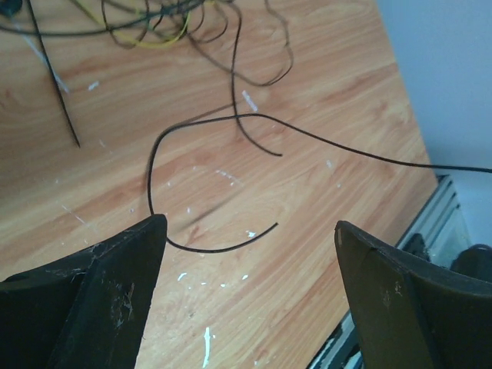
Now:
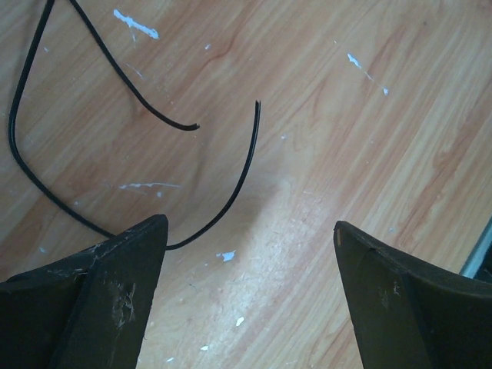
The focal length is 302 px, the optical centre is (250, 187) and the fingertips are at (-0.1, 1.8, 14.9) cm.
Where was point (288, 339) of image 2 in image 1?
[264, 302]
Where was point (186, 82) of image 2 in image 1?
[262, 136]
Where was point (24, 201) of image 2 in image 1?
[173, 154]
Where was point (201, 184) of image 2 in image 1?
[256, 185]
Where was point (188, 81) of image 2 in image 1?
[262, 136]
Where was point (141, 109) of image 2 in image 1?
[239, 138]
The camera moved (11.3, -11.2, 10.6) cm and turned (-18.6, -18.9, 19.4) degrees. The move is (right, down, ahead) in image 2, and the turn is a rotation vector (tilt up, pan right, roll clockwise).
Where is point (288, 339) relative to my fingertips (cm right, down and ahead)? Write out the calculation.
Same point in image 1: (264, 302)
Lens distortion: small
Without the rotation = (264, 302) rotated by (18.6, 18.9, -19.4) degrees = (387, 177)
Parallax in y = 177 - 339 = -162 px
Pixels from centre = 177 - 187 = -10 px
Depth = (focal length * move down - pixels from centre * move ahead) / parallax = (302 * (-11.2) - (-10) * 10.6) / (-162) = (-3382.4 - (-106)) / (-162) = -3276.4 / (-162) = 20.2 cm
Right of the camera = (x - centre x) * depth / focal length = (288 - 250) * 20.2 / 302 = 2.5 cm
Down from the camera = (y - centre y) * depth / focal length = (339 - 187) * 20.2 / 302 = 10.2 cm
Offset = (right, down, depth) - fingertips = (2.5, 10.2, 20.2) - (-0.1, 1.8, 14.9) = (2.6, 8.4, 5.3) cm
Between the fingers? no
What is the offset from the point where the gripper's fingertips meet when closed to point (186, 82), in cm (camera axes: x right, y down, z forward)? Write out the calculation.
Same point in image 1: (262, 136)
Lens distortion: small
Without the rotation = (262, 136) rotated by (18.6, 18.9, -19.4) degrees = (333, -1)
Parallax in x = 333 - 186 = 147 px
Pixels from centre = 333 - 250 = 83 px
Depth = (focal length * move right - pixels from centre * move ahead) / parallax = (302 * 11.3 - 83 * 10.6) / 147 = (3412.6 - 879.8) / 147 = 2532.8 / 147 = 17.2 cm
Right of the camera = (x - centre x) * depth / focal length = (186 - 250) * 17.2 / 302 = -3.6 cm
Down from the camera = (y - centre y) * depth / focal length = (82 - 187) * 17.2 / 302 = -6.0 cm
Offset = (right, down, depth) - fingertips = (-3.6, -6.0, 17.2) - (-0.1, 1.8, 14.9) = (-3.5, -7.8, 2.3) cm
Between the fingers? no
